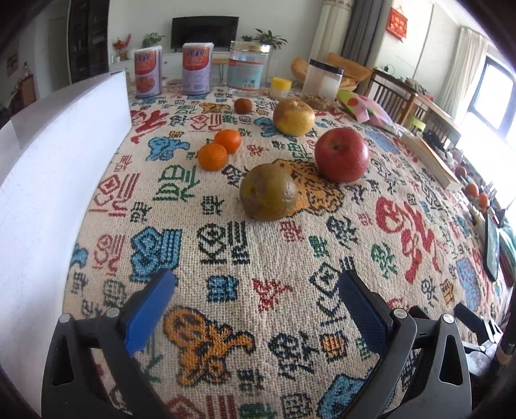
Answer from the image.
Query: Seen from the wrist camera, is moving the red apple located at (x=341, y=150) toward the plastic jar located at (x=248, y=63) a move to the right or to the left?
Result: left
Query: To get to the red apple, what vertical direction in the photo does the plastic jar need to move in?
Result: down
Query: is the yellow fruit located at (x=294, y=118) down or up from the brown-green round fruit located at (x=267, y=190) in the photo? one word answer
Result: up
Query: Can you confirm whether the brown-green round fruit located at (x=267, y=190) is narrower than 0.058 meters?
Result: yes
